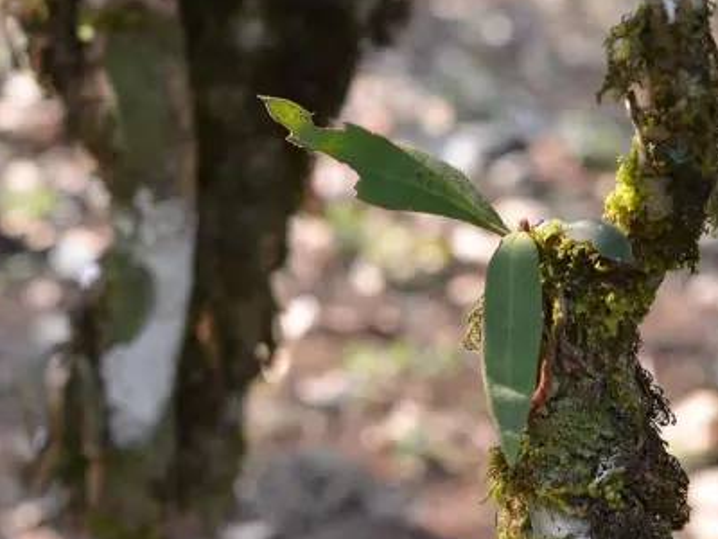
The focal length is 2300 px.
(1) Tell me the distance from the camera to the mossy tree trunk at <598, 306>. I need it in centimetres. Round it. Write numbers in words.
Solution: sixty-eight centimetres
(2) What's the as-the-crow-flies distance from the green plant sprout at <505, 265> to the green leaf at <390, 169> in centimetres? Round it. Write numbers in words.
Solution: four centimetres
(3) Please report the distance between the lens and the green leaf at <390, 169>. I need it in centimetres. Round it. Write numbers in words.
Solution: sixty-six centimetres
